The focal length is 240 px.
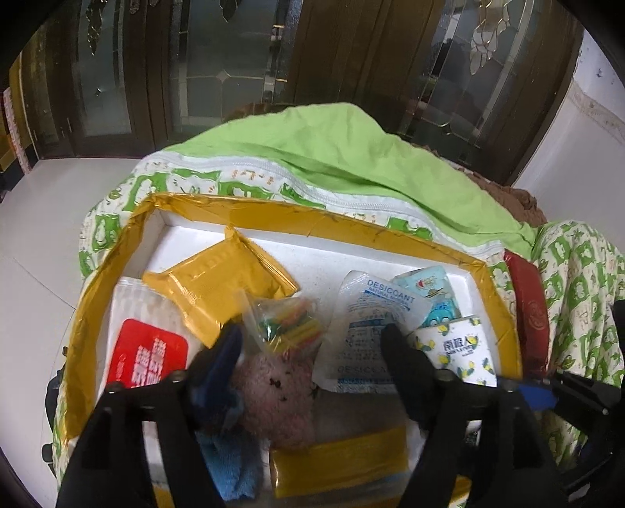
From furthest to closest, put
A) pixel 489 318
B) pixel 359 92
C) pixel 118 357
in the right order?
pixel 359 92
pixel 489 318
pixel 118 357

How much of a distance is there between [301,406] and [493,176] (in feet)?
3.71

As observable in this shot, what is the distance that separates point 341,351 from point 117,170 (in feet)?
4.44

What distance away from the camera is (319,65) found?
59.3 cm

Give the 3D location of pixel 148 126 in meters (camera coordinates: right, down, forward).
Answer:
(-0.770, -0.646, 0.805)

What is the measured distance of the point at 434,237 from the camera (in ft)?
0.65

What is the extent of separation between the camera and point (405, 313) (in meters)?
0.15

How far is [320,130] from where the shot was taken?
8.91 inches

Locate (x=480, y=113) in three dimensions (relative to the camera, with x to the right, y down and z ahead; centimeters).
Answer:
(62.4, -55.2, 59.1)

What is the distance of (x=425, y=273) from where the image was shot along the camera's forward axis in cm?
18.0

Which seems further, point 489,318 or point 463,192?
point 463,192

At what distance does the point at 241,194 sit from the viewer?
16.8cm

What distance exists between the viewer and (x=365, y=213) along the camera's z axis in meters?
0.20

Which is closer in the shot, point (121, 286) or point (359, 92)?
point (121, 286)

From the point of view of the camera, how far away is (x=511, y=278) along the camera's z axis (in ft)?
0.69

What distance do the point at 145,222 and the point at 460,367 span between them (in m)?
0.23

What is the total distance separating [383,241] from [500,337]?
0.441 feet

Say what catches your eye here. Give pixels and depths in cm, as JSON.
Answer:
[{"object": "pink plush toy", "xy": [279, 399], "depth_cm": 10.4}]
